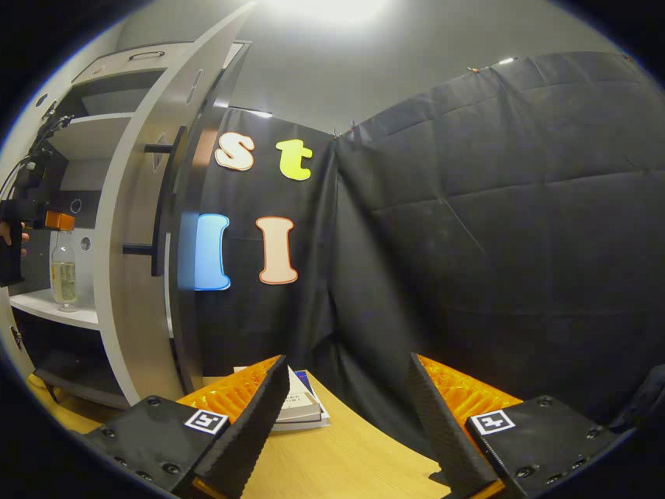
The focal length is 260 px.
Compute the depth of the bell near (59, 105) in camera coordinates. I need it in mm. bell not visible
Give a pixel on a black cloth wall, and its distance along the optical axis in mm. (511, 225), 530 mm
